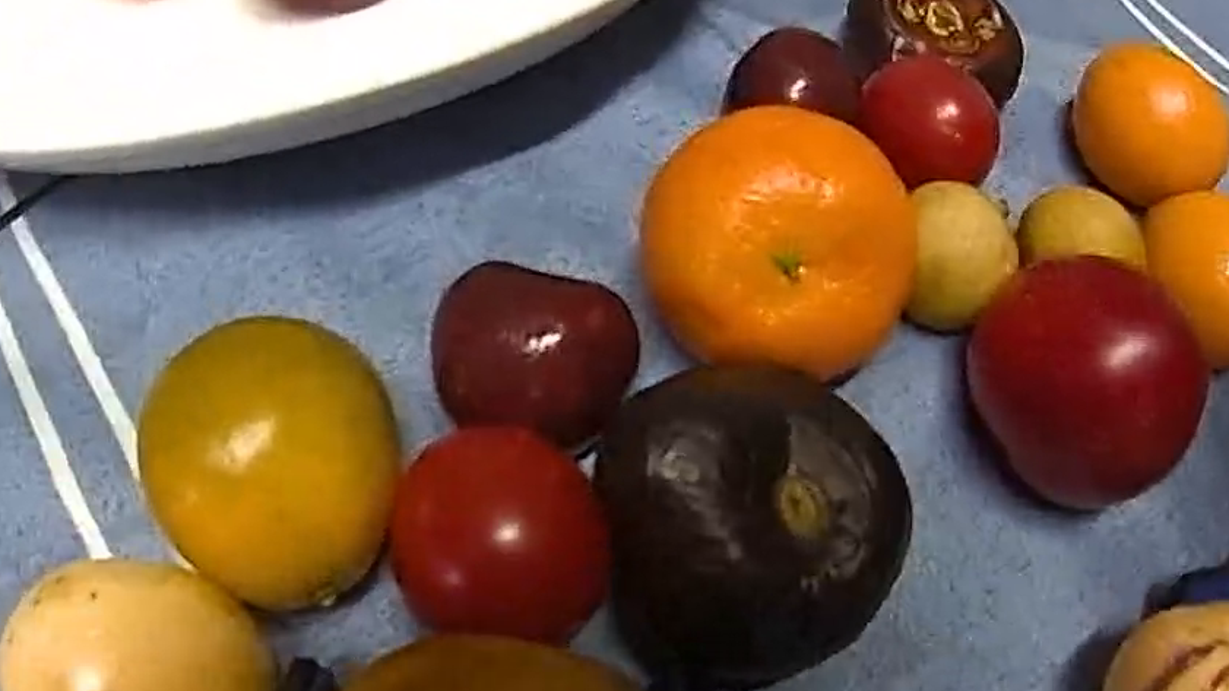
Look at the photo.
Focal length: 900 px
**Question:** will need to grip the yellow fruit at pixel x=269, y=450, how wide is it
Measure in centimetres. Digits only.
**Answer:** 3.6

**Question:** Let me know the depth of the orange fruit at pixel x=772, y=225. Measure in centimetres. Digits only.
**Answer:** 12.0

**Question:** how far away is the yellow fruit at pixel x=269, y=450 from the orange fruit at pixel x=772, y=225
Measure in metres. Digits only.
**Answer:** 0.076

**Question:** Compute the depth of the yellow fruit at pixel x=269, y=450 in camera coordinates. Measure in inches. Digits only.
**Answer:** 4.4

